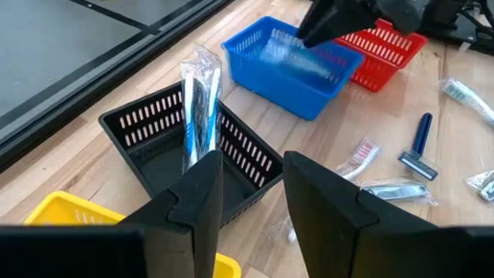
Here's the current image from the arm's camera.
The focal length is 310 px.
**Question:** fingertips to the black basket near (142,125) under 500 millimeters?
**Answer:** yes

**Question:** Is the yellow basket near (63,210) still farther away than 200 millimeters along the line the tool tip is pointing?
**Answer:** no

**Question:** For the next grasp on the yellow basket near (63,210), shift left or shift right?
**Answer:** left

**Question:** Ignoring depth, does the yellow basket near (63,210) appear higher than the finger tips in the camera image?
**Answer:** no

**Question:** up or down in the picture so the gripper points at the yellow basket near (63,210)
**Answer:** down

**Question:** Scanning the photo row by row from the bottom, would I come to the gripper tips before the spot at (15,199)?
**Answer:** no

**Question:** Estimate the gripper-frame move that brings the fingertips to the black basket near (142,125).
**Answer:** 100 millimeters left, 68 millimeters down and 207 millimeters forward

